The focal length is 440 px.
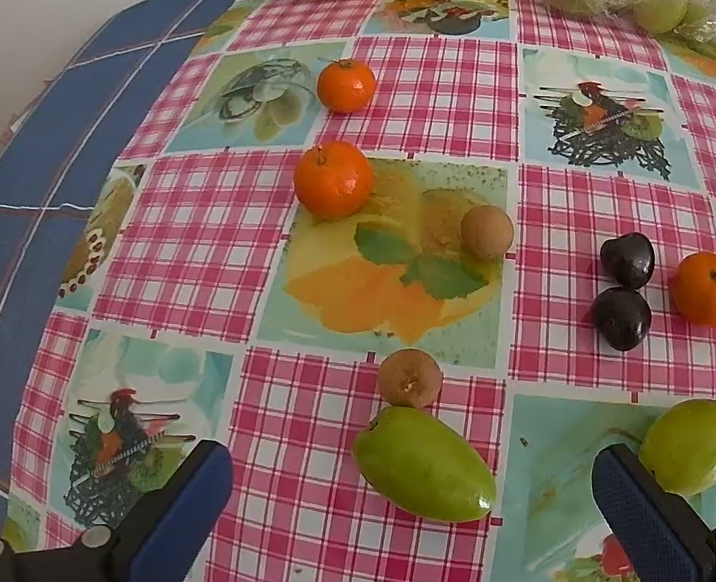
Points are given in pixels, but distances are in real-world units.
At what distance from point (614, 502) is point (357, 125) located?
0.238 meters

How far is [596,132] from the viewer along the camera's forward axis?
0.222 meters

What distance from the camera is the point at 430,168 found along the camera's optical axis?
228 mm

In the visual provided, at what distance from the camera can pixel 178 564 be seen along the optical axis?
0.073 metres

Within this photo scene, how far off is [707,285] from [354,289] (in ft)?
0.541

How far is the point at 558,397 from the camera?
16.5 centimetres

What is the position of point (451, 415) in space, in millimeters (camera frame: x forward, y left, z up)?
(172, -38, -52)

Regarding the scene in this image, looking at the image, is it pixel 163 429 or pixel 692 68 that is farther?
pixel 692 68

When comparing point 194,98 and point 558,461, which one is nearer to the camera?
point 558,461

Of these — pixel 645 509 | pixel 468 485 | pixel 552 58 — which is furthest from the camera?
pixel 552 58

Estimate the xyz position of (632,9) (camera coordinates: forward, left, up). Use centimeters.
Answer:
(24.5, -21.2, 23.7)

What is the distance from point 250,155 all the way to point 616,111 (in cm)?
23.5

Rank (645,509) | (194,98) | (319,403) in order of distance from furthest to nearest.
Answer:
(194,98), (319,403), (645,509)

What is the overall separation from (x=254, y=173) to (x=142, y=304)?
3.96 inches

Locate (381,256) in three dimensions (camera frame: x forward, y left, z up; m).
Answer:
(0.210, -0.012, 0.017)

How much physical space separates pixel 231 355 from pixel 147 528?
0.136 metres

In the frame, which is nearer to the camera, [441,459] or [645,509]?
[645,509]

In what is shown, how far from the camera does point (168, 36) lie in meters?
0.380

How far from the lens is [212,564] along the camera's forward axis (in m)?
0.160

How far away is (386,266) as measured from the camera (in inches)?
8.17

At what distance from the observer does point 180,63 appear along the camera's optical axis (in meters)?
0.340

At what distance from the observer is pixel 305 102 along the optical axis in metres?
0.273

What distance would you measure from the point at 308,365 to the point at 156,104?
0.896ft
